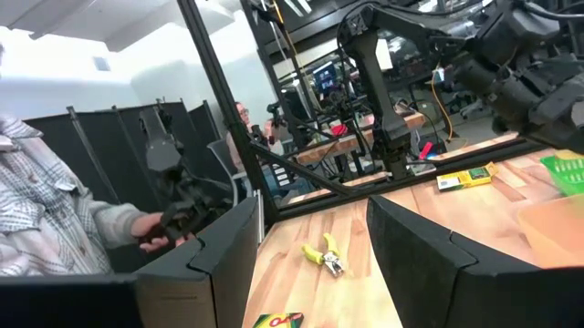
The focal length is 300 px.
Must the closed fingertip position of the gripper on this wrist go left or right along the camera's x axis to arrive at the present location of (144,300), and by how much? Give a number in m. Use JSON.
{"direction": "left", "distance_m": 0.030}

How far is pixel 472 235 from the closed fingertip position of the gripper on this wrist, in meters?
0.434

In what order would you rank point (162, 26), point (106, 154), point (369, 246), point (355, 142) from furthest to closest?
point (162, 26) > point (106, 154) > point (355, 142) > point (369, 246)

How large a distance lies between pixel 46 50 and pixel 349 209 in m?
3.760

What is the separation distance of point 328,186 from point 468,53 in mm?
441

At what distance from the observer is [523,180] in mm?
537

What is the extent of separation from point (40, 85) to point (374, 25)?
136.97 inches

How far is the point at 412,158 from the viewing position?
2.523ft

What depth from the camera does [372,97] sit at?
2.280ft

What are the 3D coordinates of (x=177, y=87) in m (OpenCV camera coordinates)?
(-1.429, -0.976, 3.716)

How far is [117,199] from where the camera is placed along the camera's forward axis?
2364mm

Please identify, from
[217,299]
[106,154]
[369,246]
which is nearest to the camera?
[217,299]

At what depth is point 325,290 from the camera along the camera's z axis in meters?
0.457

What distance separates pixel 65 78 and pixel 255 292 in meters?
3.634

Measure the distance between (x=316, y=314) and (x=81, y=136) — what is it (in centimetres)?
253.3

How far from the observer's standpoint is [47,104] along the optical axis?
9.340 ft

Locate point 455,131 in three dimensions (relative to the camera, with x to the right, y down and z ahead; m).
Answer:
(2.009, -0.406, 3.616)

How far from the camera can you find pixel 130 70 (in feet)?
12.331

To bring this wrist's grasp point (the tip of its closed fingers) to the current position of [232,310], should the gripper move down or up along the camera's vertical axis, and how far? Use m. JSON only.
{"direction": "down", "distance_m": 0.019}

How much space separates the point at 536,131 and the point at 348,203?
1.393 ft

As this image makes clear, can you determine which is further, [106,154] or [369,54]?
[106,154]

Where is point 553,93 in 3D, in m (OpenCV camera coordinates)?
(0.350, -0.096, 0.393)

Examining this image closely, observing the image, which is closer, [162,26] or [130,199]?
[130,199]

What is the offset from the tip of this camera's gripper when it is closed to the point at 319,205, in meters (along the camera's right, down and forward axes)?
(0.064, 0.089, 0.682)

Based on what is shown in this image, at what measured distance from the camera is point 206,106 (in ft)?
11.840

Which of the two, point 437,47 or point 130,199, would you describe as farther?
point 130,199

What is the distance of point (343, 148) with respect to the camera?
172.3 centimetres
